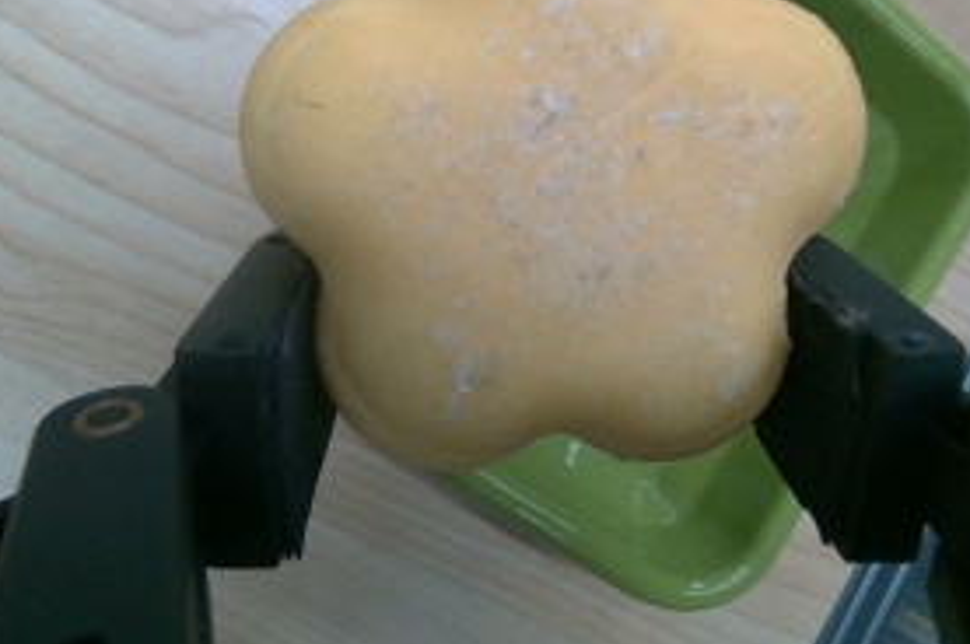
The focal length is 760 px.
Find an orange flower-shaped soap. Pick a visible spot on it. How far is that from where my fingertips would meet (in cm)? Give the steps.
Where the fingertips would meet: pixel (552, 295), depth ≈ 11.2 cm
Orange flower-shaped soap: pixel (558, 162), depth ≈ 7.0 cm
Ahead = object depth − fingertip depth = 7.0 − 11.2 = -4.2 cm
Right of the fingertips ≈ -0.3 cm
Down from the fingertips ≈ -1.5 cm
Distance = √(ahead² + right² + down²) = √((-4.2)² + (-0.3)² + (-1.5)²) = 4.5 cm
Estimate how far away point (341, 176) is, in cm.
6.8
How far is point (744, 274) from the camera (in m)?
0.07
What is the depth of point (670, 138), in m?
0.07
